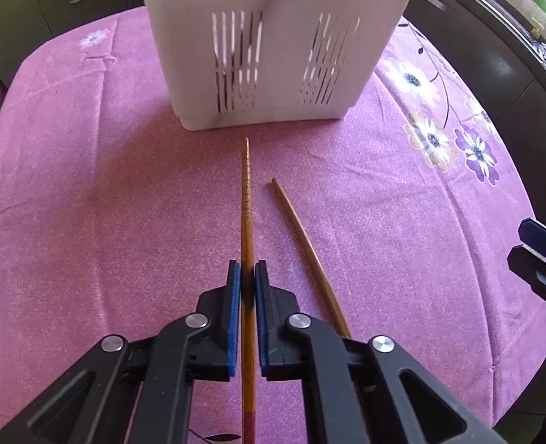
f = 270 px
How far is the white utensil holder at pixel (274, 27) from me, looking through this camera? Use a full sentence.
The z-distance from the camera to the white utensil holder at pixel (274, 27) is 10.6 cm.

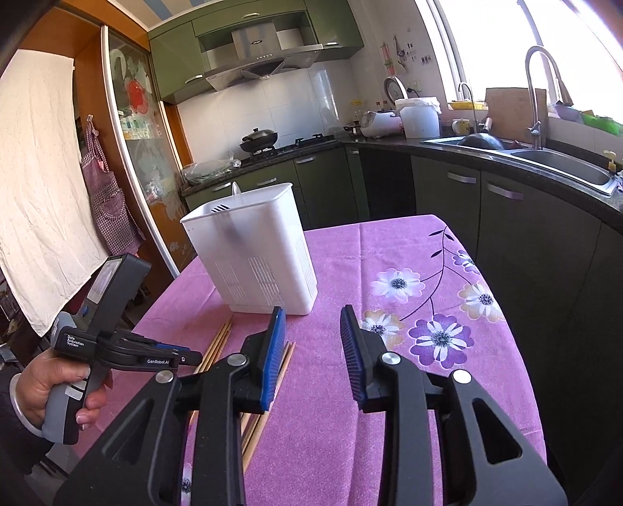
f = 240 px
How far is the white slotted utensil holder at pixel (253, 253) from me, looking through this camera? Use a full sentence.
The z-distance from the camera to the white slotted utensil holder at pixel (253, 253) is 26.3 cm.

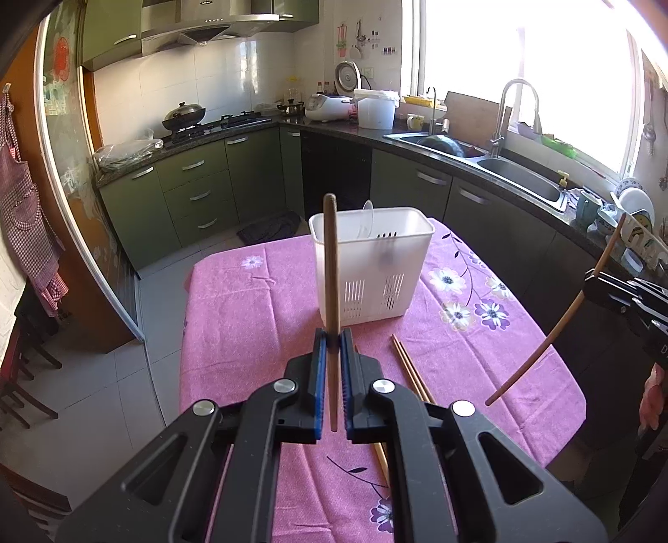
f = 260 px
How far is the white utensil holder at pixel (372, 267) from me, looking through this camera? Use a full sentence.
The z-distance from the camera to the white utensil holder at pixel (372, 267) is 30.0 cm.

